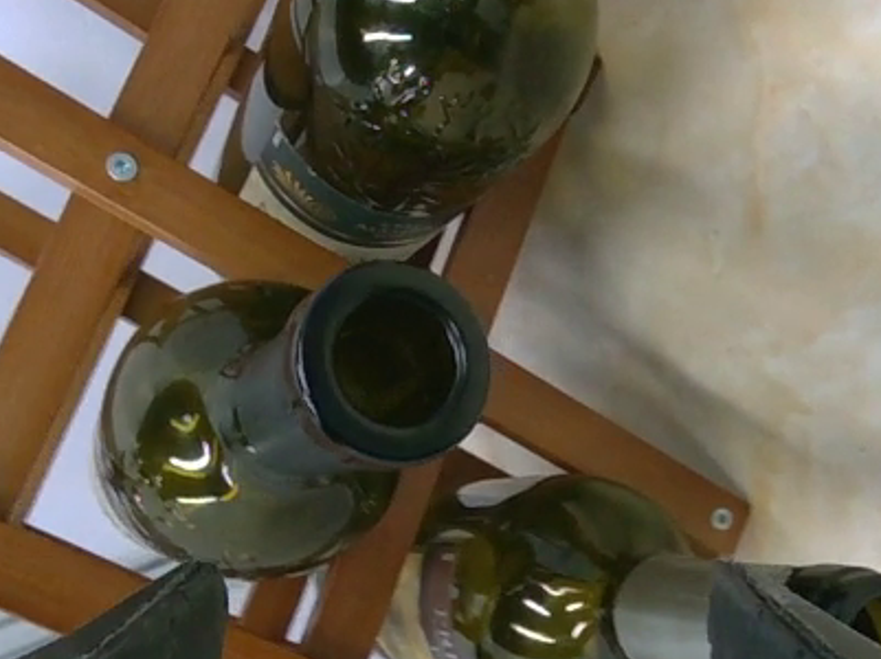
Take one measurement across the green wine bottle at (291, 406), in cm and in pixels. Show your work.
Real span ≈ 6.8 cm
Edges: (274, 283), (313, 566)
Apparent span = √((313 − 274)² + (566 − 283)²) = 286 px
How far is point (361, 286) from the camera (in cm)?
13.3
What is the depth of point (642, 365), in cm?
34.5
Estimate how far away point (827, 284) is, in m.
0.25
